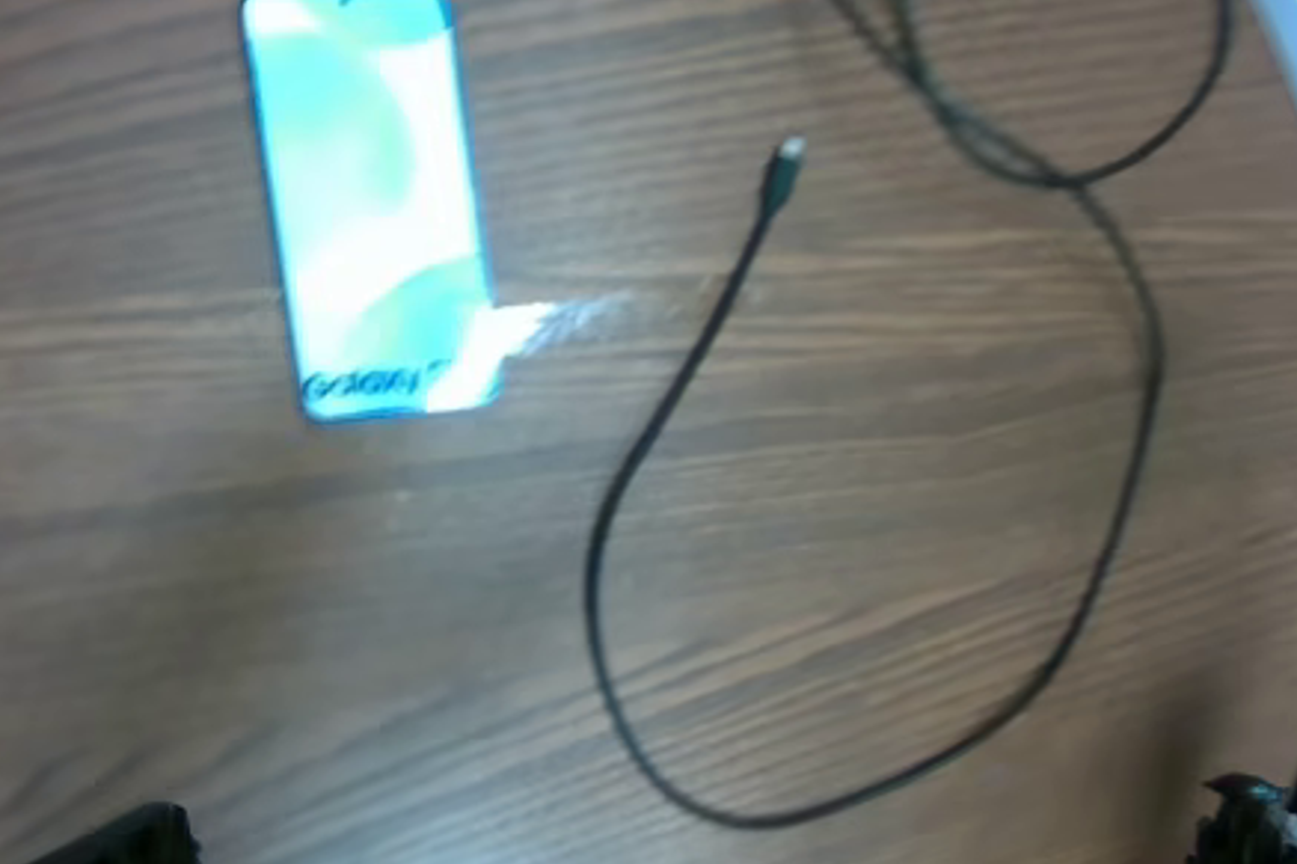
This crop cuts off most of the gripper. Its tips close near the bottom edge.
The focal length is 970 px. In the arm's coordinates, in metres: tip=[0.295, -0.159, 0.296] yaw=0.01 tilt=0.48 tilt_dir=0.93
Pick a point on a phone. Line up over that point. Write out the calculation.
Phone: at (351, 43)
Going straight down, the gripper lands at: (435, 542)
Gap right in the picture ~ -0.029 m
Gap up in the picture ~ 0.185 m
Picture right, in the arm's axes = (cos(yaw), sin(yaw)) = (cos(0.01), sin(0.01)) = (1.000, 0.010)
Picture up, in the arm's axes = (-sin(yaw), cos(yaw)) = (-0.010, 1.000)
Move = gap right * picture right + gap up * picture up = -0.029 * (1.000, 0.010) + 0.185 * (-0.010, 1.000) = (-0.031, 0.185) m
Goal = tip + move = (0.295, -0.159) + (-0.031, 0.185) = (0.264, 0.026) m
Distance to move = sqrt((-0.031)**2 + 0.185**2) = 0.188 m
Lined up before the move (within 0.02 m)? 0.188 >= 0.02, so no
